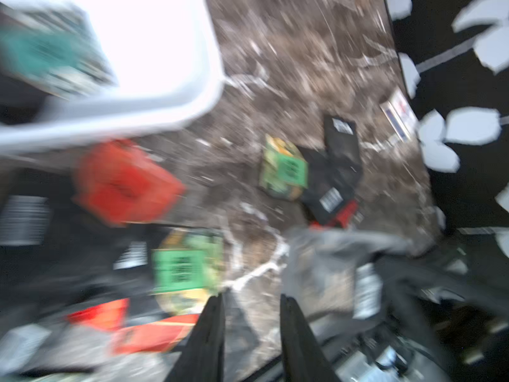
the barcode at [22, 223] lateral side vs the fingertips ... left
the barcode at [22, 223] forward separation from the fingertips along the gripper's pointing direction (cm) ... 6.9
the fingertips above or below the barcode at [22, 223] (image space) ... below
